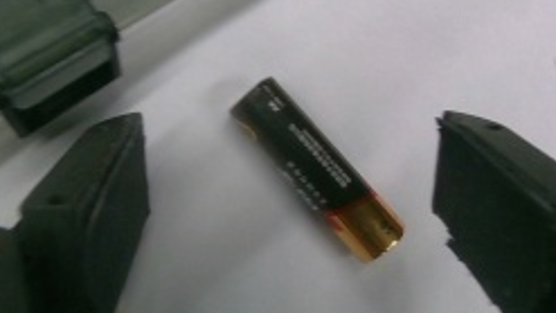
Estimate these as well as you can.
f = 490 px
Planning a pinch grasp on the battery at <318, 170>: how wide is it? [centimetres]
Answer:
approximately 1.4 centimetres
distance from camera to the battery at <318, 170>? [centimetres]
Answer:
approximately 11.4 centimetres
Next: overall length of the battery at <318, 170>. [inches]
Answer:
approximately 1.9 inches
